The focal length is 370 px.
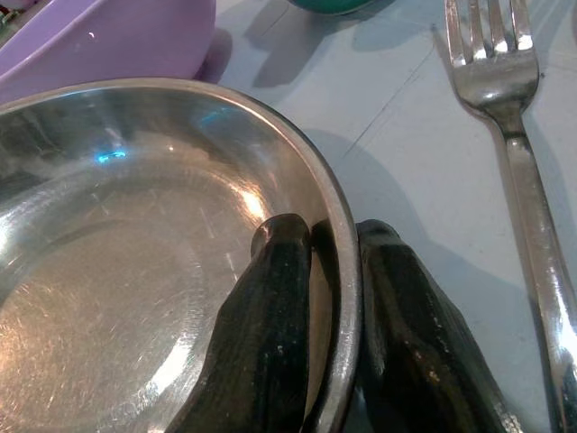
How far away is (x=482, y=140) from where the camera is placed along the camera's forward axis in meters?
0.113

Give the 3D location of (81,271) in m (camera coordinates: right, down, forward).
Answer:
(-0.077, 0.022, 0.136)

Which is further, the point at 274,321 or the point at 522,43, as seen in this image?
the point at 522,43

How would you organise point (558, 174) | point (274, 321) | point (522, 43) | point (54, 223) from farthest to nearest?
point (54, 223), point (522, 43), point (558, 174), point (274, 321)

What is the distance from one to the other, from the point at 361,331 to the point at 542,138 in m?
0.081

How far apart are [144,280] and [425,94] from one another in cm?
11.9

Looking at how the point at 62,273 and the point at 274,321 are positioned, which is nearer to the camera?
the point at 274,321

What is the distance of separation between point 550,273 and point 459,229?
24 mm

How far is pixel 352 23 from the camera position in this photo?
0.171 meters

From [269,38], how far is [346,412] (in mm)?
188

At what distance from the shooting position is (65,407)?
0.352ft

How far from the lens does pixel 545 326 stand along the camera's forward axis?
0.255 feet

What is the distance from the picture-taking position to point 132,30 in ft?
0.464

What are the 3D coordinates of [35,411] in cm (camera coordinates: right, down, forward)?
(-7.6, 6.0, 10.9)

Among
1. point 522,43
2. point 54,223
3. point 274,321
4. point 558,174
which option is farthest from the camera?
point 54,223

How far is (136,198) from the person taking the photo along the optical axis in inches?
5.86

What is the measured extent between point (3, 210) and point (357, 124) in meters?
0.149

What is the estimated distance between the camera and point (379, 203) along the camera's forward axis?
0.371 feet

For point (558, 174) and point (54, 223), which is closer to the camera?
point (558, 174)

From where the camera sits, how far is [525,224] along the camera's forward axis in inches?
3.56

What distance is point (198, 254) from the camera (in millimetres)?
125

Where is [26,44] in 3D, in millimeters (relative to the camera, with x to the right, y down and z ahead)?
(-158, -100, 219)

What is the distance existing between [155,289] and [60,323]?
0.117 feet
